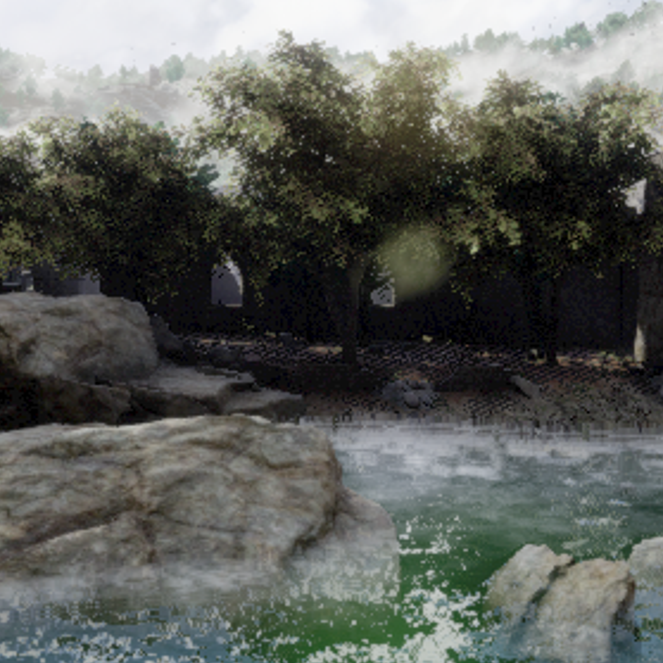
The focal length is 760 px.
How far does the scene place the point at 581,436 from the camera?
2488 cm

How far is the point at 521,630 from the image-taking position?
1173cm

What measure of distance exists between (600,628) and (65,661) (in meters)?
7.81

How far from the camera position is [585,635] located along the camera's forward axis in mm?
10811

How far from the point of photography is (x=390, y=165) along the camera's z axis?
87.5 feet

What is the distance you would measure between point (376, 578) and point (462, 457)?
10511 mm

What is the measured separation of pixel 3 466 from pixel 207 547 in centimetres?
359

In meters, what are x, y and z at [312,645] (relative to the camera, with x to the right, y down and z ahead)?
(-0.26, 5.02, 12.05)

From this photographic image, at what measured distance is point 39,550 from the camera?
1177 centimetres

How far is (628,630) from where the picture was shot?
11.5m

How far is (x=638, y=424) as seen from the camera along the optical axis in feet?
86.3

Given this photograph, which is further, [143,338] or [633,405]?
[633,405]

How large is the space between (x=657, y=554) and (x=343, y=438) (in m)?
11.0

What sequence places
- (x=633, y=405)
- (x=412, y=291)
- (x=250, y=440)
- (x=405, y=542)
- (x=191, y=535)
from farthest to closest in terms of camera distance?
(x=412, y=291)
(x=633, y=405)
(x=405, y=542)
(x=250, y=440)
(x=191, y=535)

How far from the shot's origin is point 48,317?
2182 cm

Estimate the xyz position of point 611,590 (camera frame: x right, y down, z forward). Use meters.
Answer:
(4.42, 4.09, 11.44)

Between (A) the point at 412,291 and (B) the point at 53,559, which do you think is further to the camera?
(A) the point at 412,291

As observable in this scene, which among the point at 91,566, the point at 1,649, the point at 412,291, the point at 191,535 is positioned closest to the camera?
the point at 1,649

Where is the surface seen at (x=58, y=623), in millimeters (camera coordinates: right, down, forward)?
(-3911, 4277, 11371)

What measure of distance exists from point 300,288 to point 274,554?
25650 mm

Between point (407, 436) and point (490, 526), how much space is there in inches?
227

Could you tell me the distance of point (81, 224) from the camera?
1004 inches

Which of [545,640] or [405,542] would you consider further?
[405,542]
